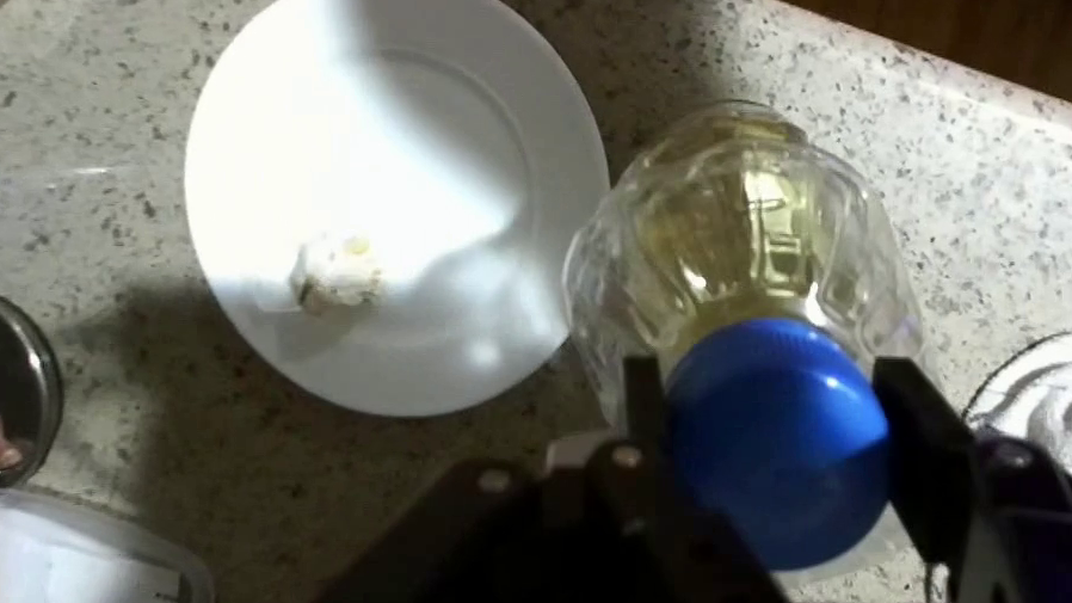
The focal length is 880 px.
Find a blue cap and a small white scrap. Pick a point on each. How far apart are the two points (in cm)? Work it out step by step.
Blue cap: at (775, 418), depth ≈ 15.0 cm
Small white scrap: at (336, 275), depth ≈ 43.6 cm
Gap across the image ≈ 16.7 cm
Depth gap = 43.6 − 15.0 = 28.6 cm
Straight-line distance = √(gap across the image² + depth gap²) = √(16.7² + 28.6²) = 33.1 cm
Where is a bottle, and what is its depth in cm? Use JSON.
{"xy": [738, 281], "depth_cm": 19.6}
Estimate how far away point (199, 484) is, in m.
0.505
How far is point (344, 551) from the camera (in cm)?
49.9
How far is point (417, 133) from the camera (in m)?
0.442
